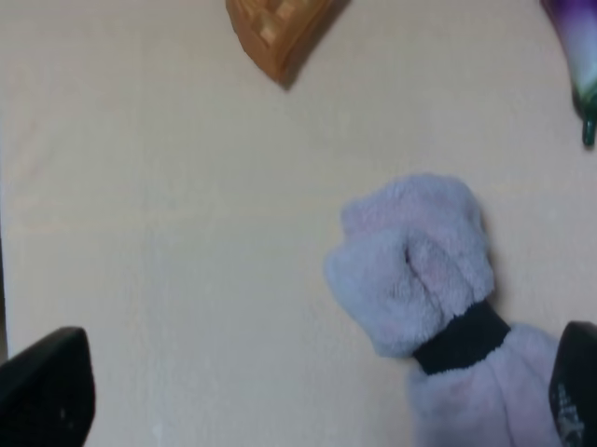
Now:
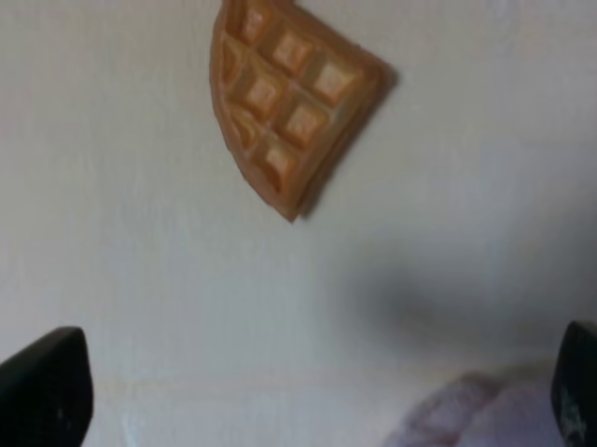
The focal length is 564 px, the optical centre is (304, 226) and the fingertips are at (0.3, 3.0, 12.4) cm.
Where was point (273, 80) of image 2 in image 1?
out of view
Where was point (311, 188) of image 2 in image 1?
[291, 58]
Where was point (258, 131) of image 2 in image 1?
[255, 9]
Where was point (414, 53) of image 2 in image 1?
out of view
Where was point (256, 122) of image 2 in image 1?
[254, 3]
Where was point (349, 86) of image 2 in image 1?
out of view
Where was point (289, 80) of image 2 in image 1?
out of view
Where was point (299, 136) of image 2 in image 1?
[283, 14]
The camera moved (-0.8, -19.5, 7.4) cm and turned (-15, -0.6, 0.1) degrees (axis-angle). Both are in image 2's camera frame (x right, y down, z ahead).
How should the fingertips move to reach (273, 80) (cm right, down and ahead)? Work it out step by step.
In image 1: out of view, so can't triangulate
Depth ≈ 25.4 cm
Right of the camera = (x − centre x) × depth / focal length = (273 − 304) × 25.4 / 564 = -1.4 cm
Down from the camera = (y − centre y) × depth / focal length = (80 − 226) × 25.4 / 564 = -6.6 cm
From the fingertips = (right, down, depth) − fingertips = (-1.4, -6.6, 25.4) − (0.3, 3.0, 12.4) = (-1.7, -9.6, 13.0) cm
If I closed now, would that point be between the fingertips? no
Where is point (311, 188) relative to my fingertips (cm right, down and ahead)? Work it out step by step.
In image 1: (291, 58)
Lens distortion: small
Corrected for the turn = (291, 58) rotated by (15, 0.6, -0.1) degrees = (295, -121)
Parallax in y = -121 − 188 = -309 px
Pixels from centre = -121 − 226 = -347 px
Depth = (focal length × move down − pixels from centre × move ahead) / parallax = (564 × (-19.5) − (-347) × 7.4) / (-309) = (-10998 − (-2567.8)) / (-309) = -8430.2 / (-309) = 27.3 cm
Right of the camera = (x − centre x) × depth / focal length = (311 − 304) × 27.3 / 564 = 0.3 cm
Down from the camera = (y − centre y) × depth / focal length = (188 − 226) × 27.3 / 564 = -1.8 cm
From the fingertips = (right, down, depth) − fingertips = (0.3, -1.8, 27.3) − (0.3, 3.0, 12.4) = (0.0, -4.8, 14.9) cm
If I closed now, would that point be between the fingertips? no
